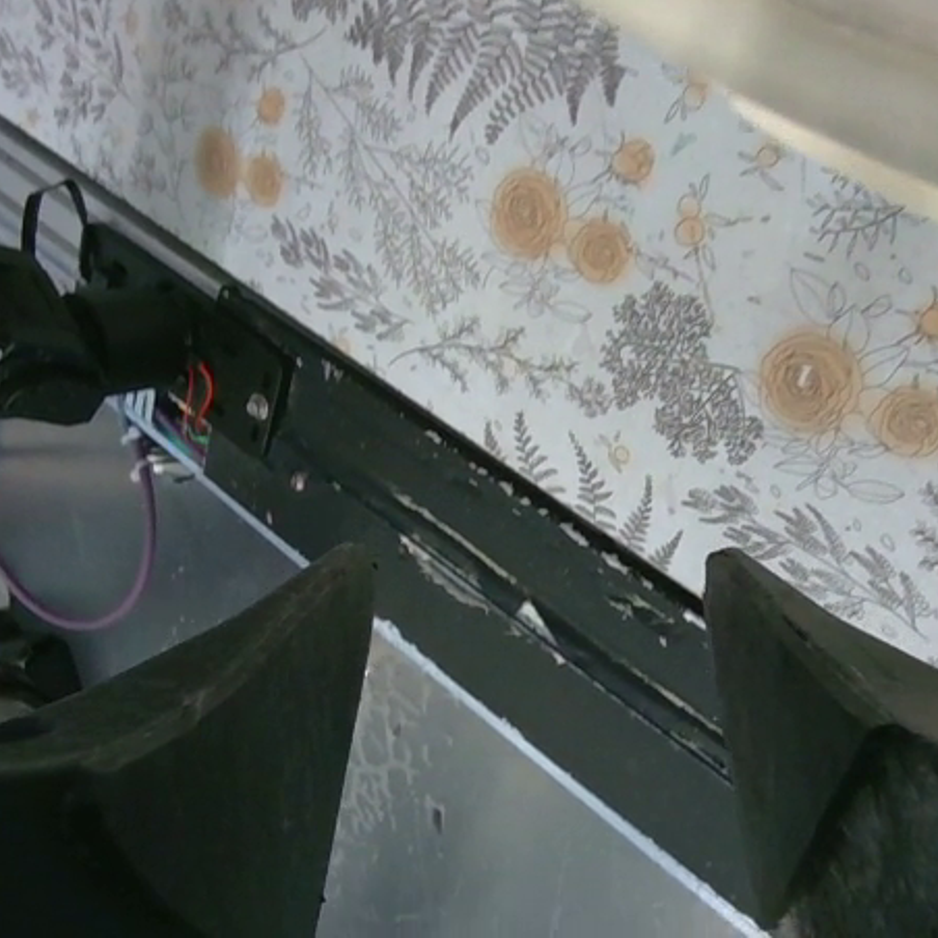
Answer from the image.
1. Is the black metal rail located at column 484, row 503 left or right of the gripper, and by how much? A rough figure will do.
To be in line with the black metal rail located at column 484, row 503, the fingertips should slide 1 inch left.
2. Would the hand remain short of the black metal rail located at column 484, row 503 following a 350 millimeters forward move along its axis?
no
